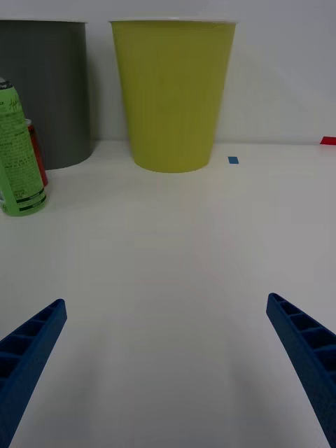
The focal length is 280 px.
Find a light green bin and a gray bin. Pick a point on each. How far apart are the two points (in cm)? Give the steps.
Light green bin: pixel (171, 86), depth ≈ 41.6 cm
Gray bin: pixel (49, 72), depth ≈ 42.4 cm
Gap in the image plane ≈ 19.3 cm
Depth gap = 42.4 - 41.6 = 0.8 cm
Total distance = sqrt(gap in the image plane^2 + depth gap^2) = sqrt(19.3^2 + 0.8^2) = 19.3 cm
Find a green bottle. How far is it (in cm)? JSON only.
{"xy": [21, 185], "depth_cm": 36.2}
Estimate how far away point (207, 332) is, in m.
0.243
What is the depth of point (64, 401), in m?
0.196
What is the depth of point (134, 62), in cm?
40.7
